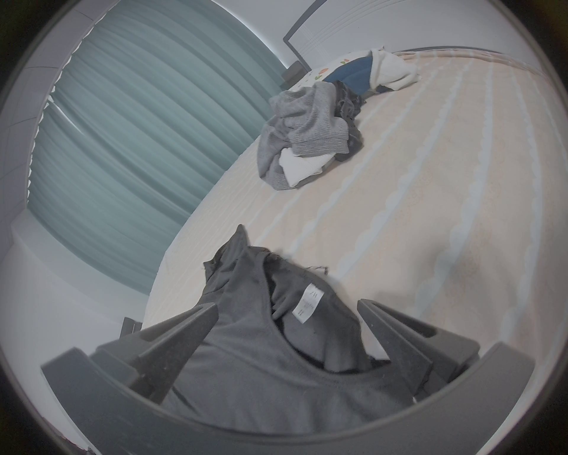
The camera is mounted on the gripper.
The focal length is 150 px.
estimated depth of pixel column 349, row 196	0.188 metres
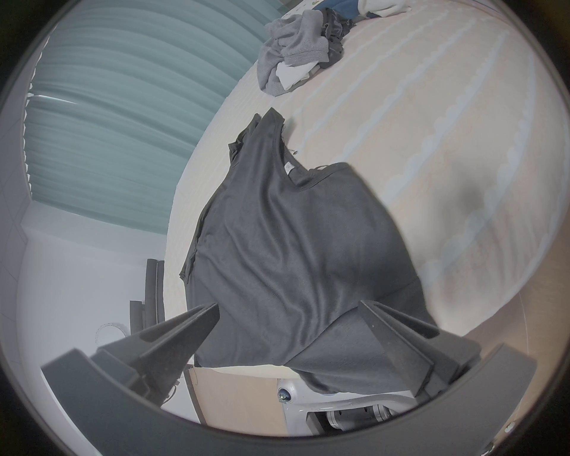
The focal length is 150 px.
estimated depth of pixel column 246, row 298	0.218 metres
